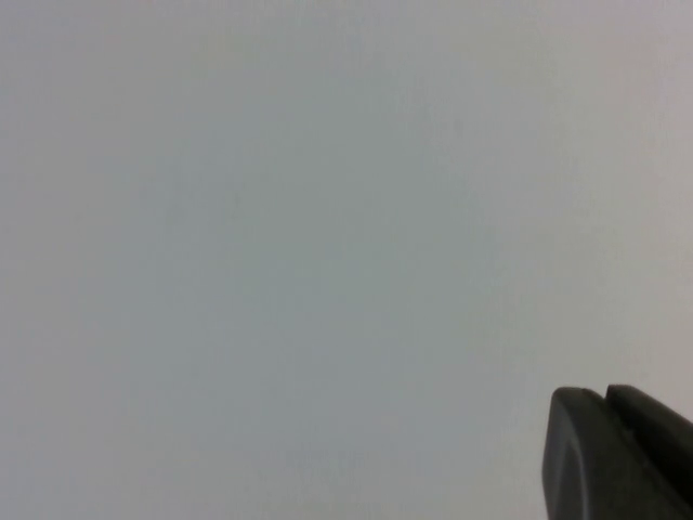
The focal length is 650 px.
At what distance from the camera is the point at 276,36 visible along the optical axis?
456 mm

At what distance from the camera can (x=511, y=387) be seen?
491 millimetres

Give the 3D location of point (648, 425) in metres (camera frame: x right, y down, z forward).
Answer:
(0.044, 0.023, 0.095)

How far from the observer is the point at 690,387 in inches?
19.29

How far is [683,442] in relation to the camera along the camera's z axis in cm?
9.0

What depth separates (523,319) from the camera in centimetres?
48.5

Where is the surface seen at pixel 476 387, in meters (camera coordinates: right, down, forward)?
(0.101, 0.089, 0.491)

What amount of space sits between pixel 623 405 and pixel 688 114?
43.3 centimetres

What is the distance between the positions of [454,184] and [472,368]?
13.8 centimetres

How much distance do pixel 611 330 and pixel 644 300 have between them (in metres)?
0.03

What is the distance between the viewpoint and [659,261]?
0.48 meters

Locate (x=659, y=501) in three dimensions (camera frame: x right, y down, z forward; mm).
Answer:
(37, 27, 77)

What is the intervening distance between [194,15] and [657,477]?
0.45 metres

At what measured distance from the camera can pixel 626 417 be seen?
0.10 meters

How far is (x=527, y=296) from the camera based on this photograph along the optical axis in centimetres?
48.3

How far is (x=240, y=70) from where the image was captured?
1.507 ft
